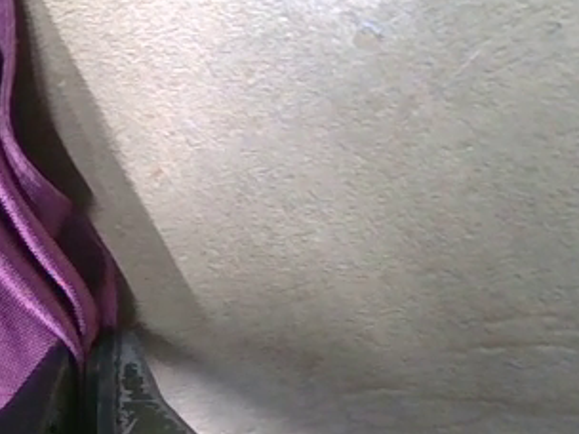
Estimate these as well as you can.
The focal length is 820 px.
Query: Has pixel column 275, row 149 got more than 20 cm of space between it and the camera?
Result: no
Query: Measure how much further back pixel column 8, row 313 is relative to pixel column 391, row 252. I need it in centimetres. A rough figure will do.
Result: 4 cm
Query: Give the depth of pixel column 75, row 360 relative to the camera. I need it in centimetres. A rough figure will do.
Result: 13 cm
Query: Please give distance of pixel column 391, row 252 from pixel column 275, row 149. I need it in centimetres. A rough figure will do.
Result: 2 cm
